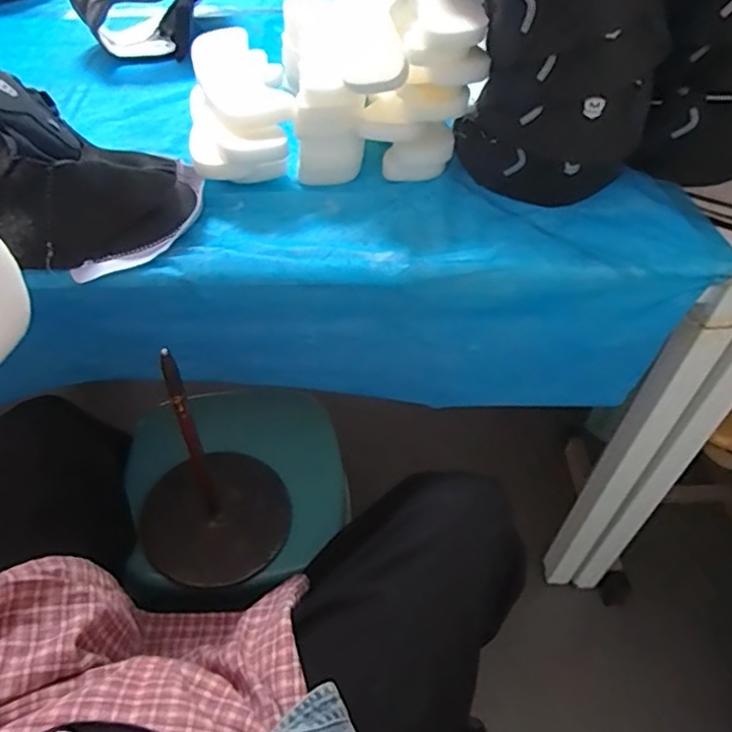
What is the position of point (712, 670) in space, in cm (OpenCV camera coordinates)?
(51.0, 44.9, 99.0)

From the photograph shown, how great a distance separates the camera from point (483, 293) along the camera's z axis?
588 millimetres

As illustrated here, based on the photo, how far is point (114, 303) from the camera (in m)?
0.584

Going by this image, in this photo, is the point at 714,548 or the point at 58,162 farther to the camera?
the point at 714,548

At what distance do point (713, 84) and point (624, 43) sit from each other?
0.145 meters

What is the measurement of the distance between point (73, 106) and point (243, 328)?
17.59 inches

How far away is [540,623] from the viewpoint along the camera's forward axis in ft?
3.516

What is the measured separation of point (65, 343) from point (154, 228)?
17.0 centimetres

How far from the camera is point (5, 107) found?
19.50 inches

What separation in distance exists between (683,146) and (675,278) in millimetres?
169

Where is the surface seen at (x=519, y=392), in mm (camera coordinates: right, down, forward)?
(180, 30, 755)

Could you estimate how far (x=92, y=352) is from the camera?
0.661 metres

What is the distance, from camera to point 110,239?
1.849ft

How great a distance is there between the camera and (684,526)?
1239mm

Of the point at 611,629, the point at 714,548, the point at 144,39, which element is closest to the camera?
the point at 144,39

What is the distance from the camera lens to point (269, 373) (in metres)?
0.727

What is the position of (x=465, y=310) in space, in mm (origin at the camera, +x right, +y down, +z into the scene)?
(95, -55, 608)

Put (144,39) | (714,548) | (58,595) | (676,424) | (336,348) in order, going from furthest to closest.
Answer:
(714,548)
(144,39)
(676,424)
(336,348)
(58,595)

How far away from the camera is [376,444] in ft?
3.801

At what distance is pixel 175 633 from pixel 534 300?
48.8 centimetres

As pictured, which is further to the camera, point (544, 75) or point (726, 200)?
point (726, 200)

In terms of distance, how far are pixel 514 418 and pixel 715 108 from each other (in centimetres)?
67.1
